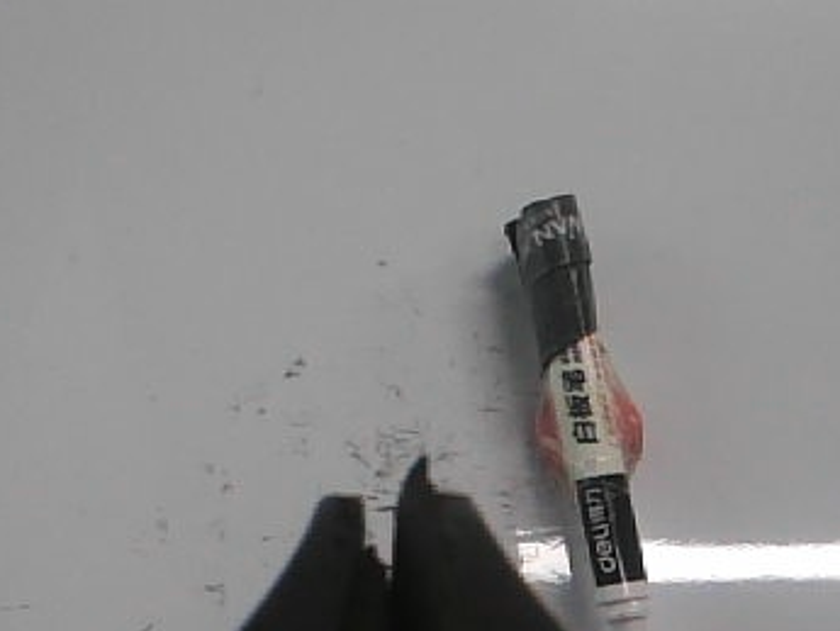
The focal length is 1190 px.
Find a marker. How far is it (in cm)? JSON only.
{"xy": [590, 422], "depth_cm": 31.9}
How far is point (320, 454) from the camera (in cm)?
34.6
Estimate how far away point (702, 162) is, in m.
0.363
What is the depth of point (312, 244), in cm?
36.3
